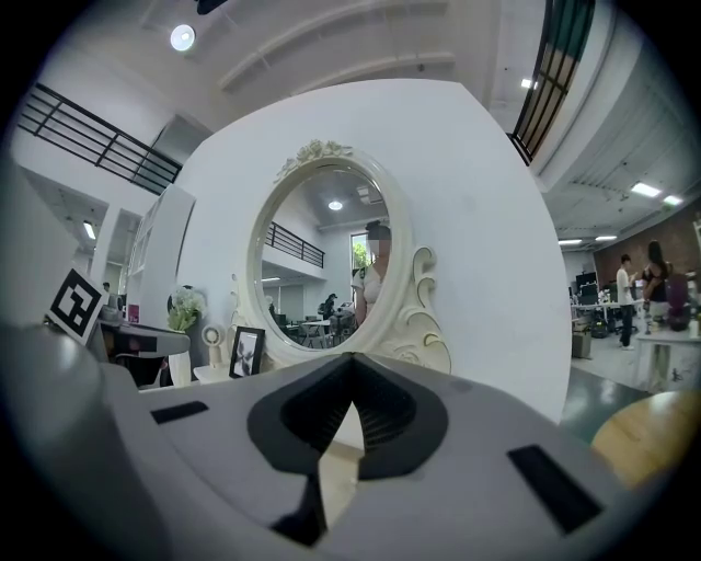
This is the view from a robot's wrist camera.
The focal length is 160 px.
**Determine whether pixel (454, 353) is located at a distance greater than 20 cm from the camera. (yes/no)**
Yes

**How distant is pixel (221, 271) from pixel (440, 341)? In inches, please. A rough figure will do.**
30 in

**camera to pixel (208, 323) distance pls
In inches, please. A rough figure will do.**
18 in

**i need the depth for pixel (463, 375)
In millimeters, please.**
276 mm

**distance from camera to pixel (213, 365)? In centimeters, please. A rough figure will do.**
40 cm

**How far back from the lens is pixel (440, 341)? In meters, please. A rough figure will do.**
0.28 m

